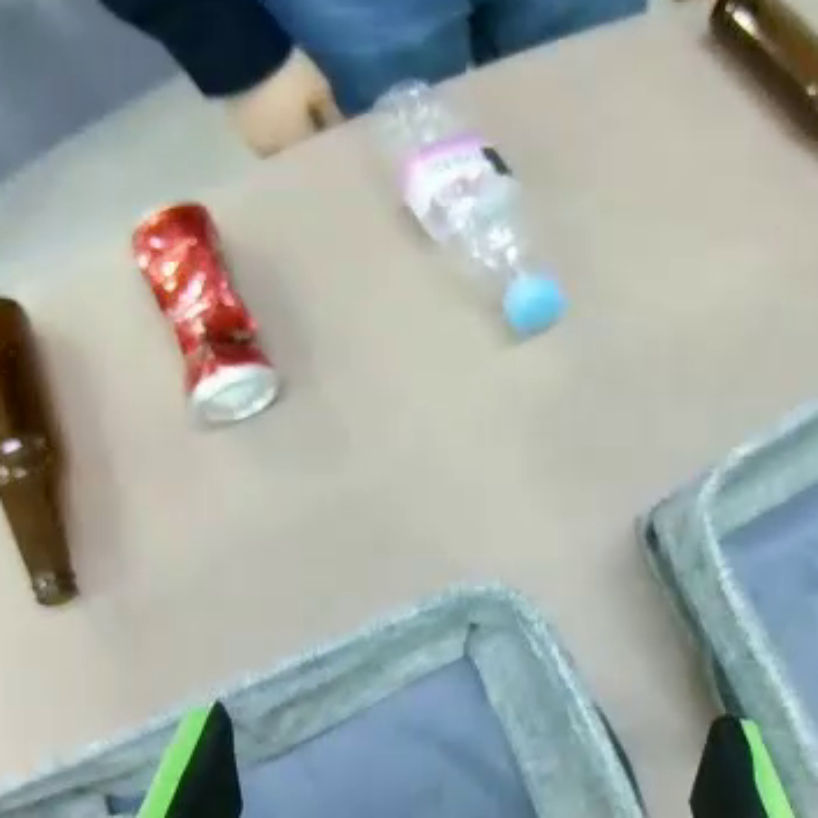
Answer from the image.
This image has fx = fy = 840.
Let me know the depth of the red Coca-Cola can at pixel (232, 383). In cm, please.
43.6 cm
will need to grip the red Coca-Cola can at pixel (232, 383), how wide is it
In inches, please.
1.6 in
